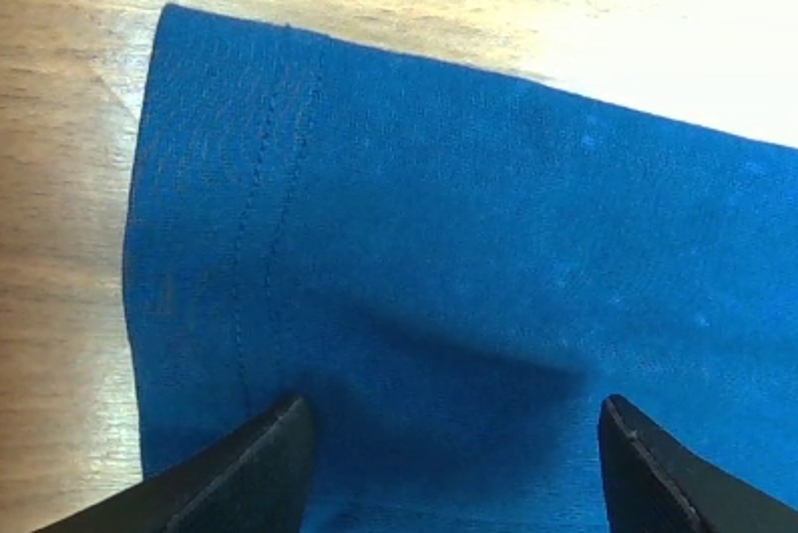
the blue cloth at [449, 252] forward distance from tips along the approach axis: 2 centimeters
